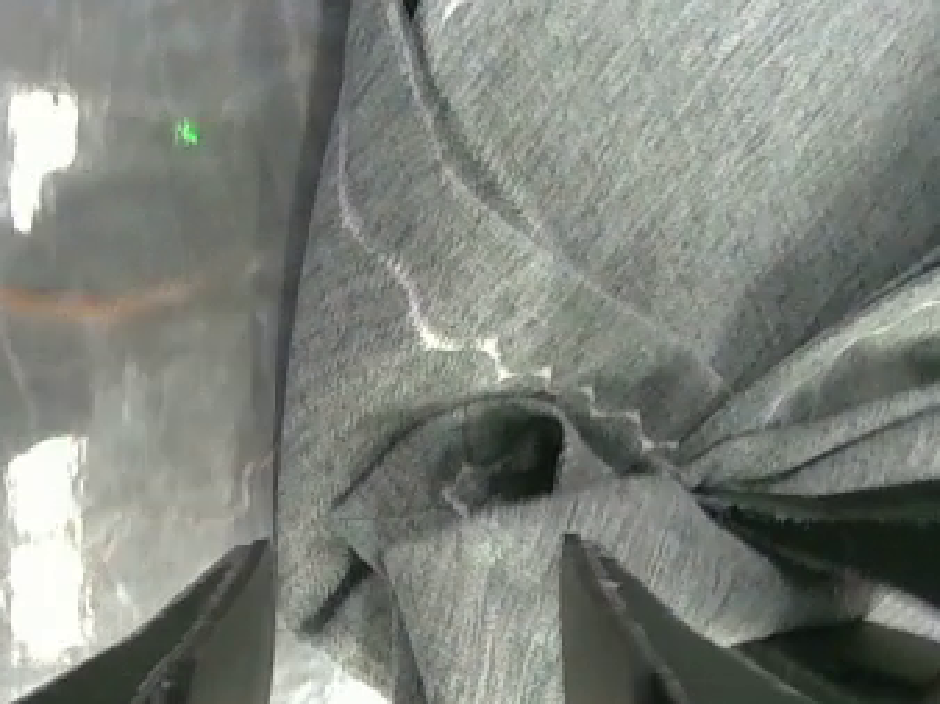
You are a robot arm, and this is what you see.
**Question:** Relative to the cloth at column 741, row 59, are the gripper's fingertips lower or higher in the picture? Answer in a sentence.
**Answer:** The gripper's fingertips are lower in the picture.

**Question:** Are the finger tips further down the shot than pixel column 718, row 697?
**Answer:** No.

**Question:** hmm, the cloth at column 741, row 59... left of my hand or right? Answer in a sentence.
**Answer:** In this image, the cloth at column 741, row 59 sits on the gripper's right.

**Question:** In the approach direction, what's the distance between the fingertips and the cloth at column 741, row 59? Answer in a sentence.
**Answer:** Looking down the gripper's axis, the fingertips are behind the cloth at column 741, row 59 by 4.9 in.

